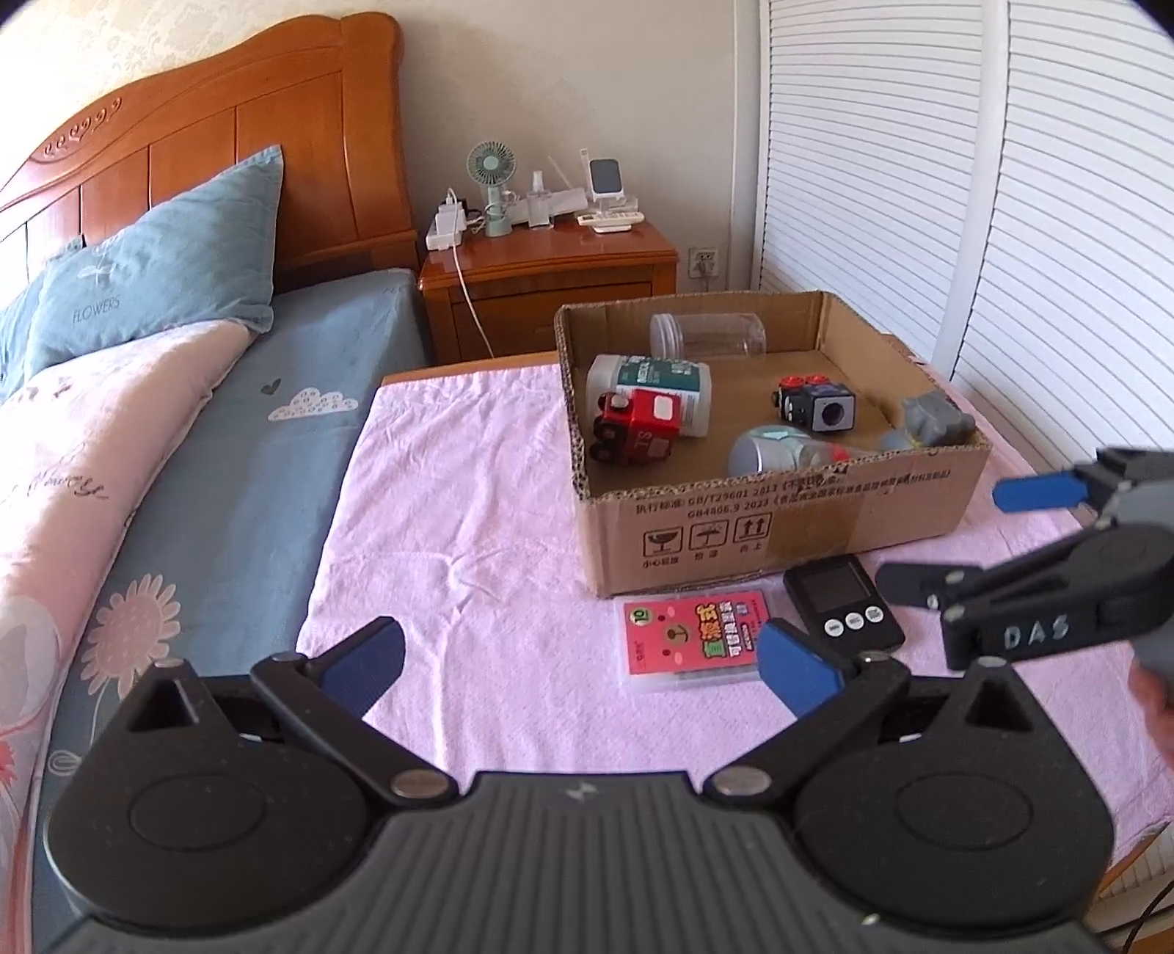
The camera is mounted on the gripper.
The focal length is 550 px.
- width (the red toy train located at (637, 425)): 0.051 m.
- nearer item, the red toy train located at (637, 425) vs the wooden nightstand located at (519, 276): The red toy train.
- distance between the wooden nightstand located at (519, 276) and the cardboard box located at (666, 525): 0.776 m.
